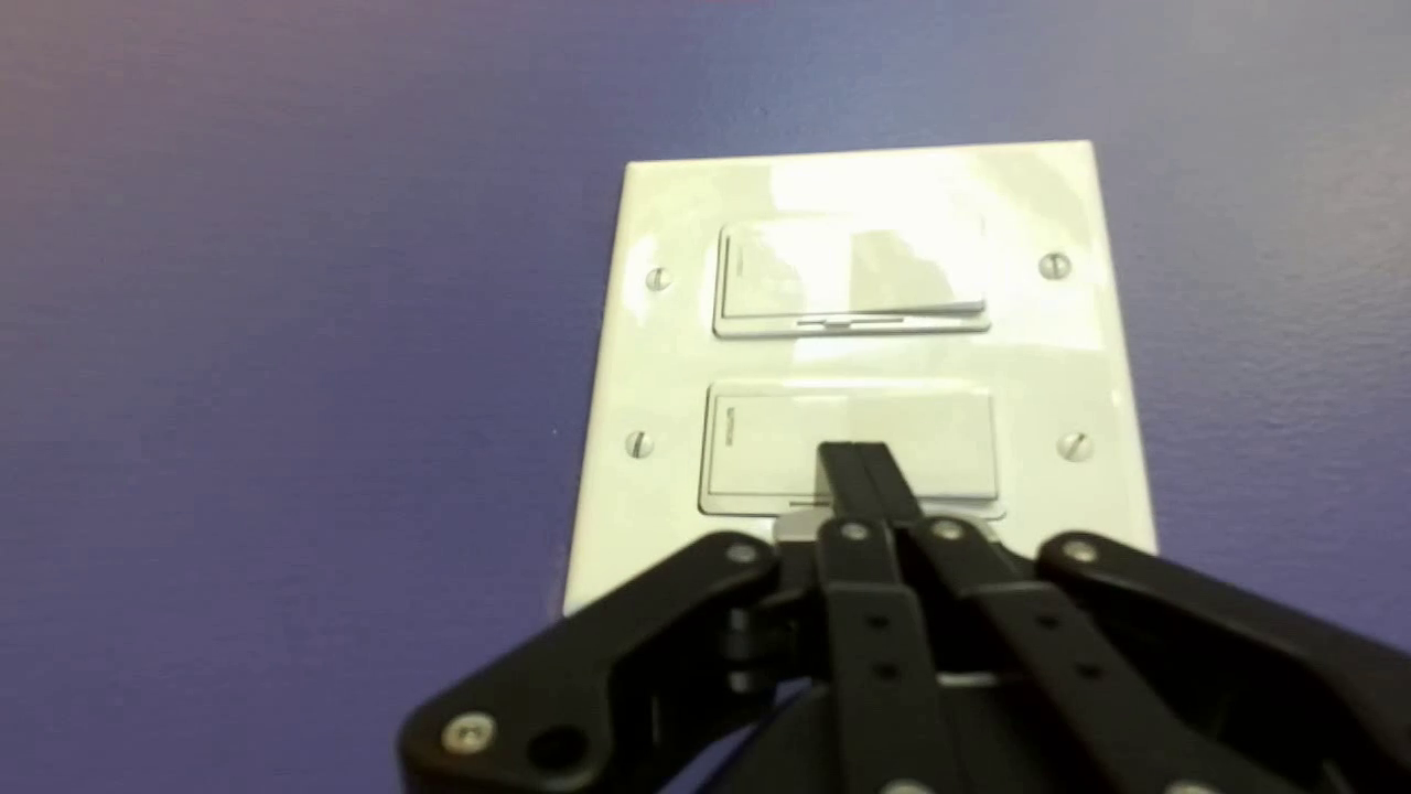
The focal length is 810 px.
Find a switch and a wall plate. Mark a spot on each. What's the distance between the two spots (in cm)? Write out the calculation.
Switch: at (772, 422), depth ~ 18.8 cm
Wall plate: at (864, 293), depth ~ 19.8 cm
Difference in the image plane ~ 3.9 cm
Depth difference = 19.8 - 18.8 = 1.0 cm
Straight-line distance = sqrt(difference in the image plane**2 + depth difference**2) = sqrt(3.9**2 + 1.0**2) = 4.0 cm
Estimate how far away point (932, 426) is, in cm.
18.0
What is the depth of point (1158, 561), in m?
0.117
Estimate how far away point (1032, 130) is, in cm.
21.6
